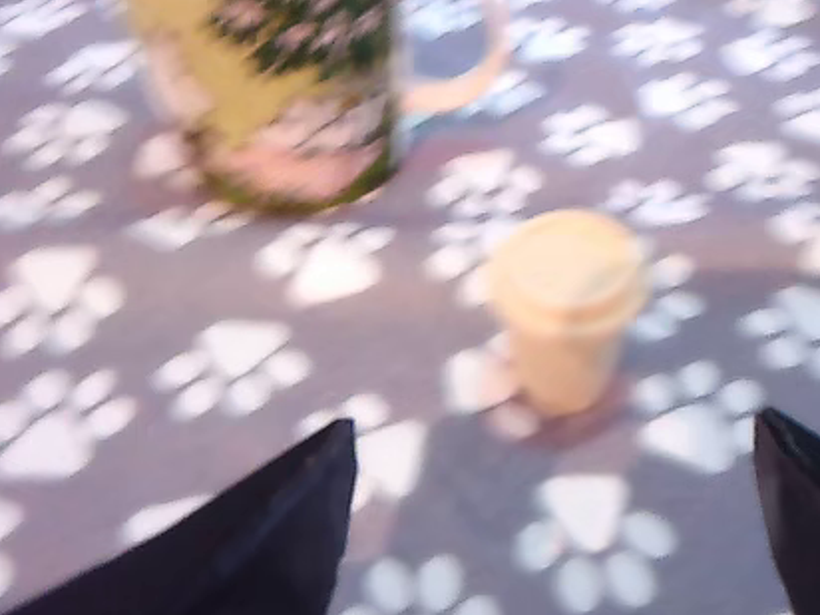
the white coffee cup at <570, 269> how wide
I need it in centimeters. 3.3
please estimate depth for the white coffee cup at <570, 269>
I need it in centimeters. 20.0
